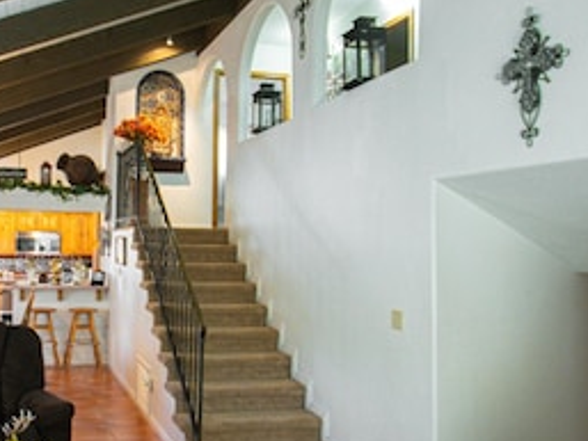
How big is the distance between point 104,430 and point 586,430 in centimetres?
335

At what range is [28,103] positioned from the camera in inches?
318

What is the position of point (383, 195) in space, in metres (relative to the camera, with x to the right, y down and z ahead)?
(0.48, -0.15, 4.06)

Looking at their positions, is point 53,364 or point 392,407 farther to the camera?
point 53,364

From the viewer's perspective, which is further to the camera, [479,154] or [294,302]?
[294,302]

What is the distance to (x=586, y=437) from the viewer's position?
402cm

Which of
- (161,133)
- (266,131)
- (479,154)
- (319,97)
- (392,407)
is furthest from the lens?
(161,133)

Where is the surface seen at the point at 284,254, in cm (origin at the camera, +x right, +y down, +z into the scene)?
(-12, 28, 543)

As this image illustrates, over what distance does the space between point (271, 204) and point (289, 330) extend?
1.09 metres

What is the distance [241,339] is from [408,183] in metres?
2.22

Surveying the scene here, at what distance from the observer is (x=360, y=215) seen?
14.1 feet

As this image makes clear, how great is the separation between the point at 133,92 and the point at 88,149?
458 cm

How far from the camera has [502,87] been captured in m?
3.17

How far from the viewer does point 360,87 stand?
14.1 feet

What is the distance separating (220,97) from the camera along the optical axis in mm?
7779

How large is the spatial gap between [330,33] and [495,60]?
1947mm

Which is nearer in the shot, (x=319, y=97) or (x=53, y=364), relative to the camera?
(x=319, y=97)

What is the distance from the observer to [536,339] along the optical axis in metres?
3.87

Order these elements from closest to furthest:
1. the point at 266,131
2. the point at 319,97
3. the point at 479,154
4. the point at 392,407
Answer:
the point at 479,154
the point at 392,407
the point at 319,97
the point at 266,131

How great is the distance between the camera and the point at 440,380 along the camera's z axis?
3.66 meters

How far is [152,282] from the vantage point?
578 cm

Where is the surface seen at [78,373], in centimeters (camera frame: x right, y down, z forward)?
(-256, 183, 737)

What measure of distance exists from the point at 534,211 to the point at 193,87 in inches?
216
